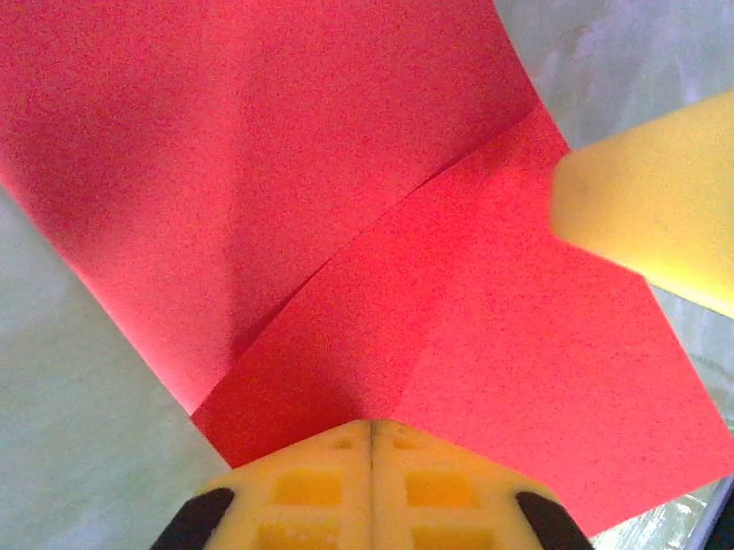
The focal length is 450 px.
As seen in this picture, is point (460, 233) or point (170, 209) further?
point (460, 233)

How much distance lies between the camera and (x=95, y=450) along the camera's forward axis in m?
0.066

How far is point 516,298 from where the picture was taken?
4.04 inches

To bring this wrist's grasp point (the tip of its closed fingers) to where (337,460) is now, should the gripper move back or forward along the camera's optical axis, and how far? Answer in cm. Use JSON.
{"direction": "back", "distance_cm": 2.2}

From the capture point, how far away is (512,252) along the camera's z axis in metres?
0.104

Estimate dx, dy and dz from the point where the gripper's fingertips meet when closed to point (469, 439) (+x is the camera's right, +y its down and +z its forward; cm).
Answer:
(2.3, 0.8, 0.8)

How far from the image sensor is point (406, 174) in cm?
9.2

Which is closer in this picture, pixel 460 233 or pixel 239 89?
pixel 239 89

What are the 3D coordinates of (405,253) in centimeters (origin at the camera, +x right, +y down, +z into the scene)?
(0.8, -0.4, 9.3)

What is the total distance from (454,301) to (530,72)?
63mm

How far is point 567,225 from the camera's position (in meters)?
0.080

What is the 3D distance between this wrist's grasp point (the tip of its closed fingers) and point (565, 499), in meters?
0.051

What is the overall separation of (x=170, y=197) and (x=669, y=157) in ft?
0.244

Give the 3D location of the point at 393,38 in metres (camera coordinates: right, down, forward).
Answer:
(0.005, -0.045, 0.086)

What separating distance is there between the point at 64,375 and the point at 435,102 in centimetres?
8.1

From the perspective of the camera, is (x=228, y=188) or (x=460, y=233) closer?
(x=228, y=188)

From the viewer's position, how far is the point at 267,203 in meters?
0.076

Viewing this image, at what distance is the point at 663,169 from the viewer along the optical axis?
0.067m

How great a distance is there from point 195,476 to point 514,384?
0.226ft

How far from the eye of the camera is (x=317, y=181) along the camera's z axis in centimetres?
8.1

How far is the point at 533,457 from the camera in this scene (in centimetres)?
10.2

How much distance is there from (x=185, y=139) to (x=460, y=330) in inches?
2.65

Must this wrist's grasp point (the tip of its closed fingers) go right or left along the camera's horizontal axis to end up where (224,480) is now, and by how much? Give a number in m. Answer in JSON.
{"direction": "left", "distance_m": 0.022}

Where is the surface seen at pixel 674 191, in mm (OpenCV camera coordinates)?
(45, -12, 65)
